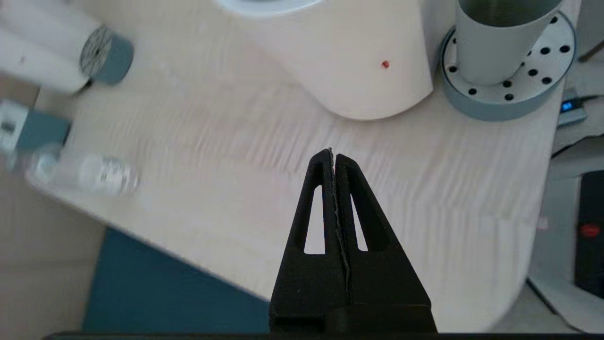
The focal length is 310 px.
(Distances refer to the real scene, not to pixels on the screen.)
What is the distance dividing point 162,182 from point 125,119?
0.205 metres

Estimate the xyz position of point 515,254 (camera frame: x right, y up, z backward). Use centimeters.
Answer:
(22.6, -8.3, -32.1)

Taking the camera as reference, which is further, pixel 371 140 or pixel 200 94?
pixel 200 94

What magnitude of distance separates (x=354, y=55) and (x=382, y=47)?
24 mm

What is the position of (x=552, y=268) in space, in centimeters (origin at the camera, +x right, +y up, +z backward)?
(57.7, -21.5, -70.1)

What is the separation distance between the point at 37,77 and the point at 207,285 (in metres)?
0.648

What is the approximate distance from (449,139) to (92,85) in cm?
83.0

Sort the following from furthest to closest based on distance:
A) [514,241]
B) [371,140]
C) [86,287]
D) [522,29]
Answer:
[86,287]
[371,140]
[514,241]
[522,29]

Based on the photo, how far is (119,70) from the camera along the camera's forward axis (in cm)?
69.7

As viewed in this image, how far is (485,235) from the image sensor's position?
336 mm

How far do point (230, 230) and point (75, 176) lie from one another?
286 mm

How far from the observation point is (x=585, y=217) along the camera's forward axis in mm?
690

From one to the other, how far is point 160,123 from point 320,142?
35.7 centimetres

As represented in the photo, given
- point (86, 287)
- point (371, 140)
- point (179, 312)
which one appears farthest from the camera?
point (86, 287)

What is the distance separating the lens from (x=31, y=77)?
70.0cm

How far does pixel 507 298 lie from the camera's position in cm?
31.5

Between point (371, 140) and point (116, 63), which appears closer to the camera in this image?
point (371, 140)

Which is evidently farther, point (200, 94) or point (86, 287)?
point (86, 287)

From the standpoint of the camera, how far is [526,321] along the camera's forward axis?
0.742 meters

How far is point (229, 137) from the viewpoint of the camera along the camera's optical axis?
52.8 centimetres

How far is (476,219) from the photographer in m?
0.343

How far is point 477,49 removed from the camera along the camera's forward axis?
10.17 inches

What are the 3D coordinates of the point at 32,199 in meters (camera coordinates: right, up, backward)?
(-0.804, -0.071, -0.911)
